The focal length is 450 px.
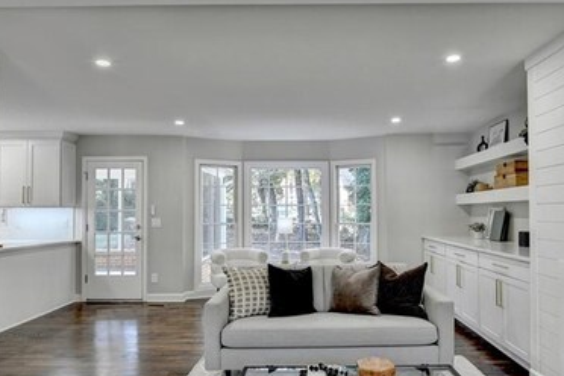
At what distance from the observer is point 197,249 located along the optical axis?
676 cm

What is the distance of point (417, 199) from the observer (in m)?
6.34

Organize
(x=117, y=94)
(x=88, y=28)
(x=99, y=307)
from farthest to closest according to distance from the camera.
1. (x=99, y=307)
2. (x=117, y=94)
3. (x=88, y=28)

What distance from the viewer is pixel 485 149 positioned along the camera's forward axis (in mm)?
5452

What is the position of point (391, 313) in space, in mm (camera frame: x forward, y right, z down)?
(3397, 855, 968)

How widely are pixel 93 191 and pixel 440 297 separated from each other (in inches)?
206

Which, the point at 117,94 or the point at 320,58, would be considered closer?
the point at 320,58

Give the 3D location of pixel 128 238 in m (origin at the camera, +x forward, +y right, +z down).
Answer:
(6.61, -2.19, 0.74)

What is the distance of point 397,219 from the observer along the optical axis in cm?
634

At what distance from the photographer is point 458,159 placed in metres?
6.09

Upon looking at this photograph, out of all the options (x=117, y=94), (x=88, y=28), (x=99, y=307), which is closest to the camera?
(x=88, y=28)

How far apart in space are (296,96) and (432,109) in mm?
1590

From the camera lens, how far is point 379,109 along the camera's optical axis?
4.95m

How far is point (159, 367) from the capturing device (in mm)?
3734

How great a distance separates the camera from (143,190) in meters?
6.61

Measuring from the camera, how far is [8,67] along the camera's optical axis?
3.61 metres

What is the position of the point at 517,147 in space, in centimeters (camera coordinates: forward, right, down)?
(415, 224, -38)

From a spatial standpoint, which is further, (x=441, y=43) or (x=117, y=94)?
(x=117, y=94)

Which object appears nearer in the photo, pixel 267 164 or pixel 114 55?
pixel 114 55

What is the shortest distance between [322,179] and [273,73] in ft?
11.6

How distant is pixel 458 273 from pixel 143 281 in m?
4.29

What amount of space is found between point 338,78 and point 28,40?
2.25m

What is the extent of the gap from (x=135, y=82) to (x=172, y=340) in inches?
98.1
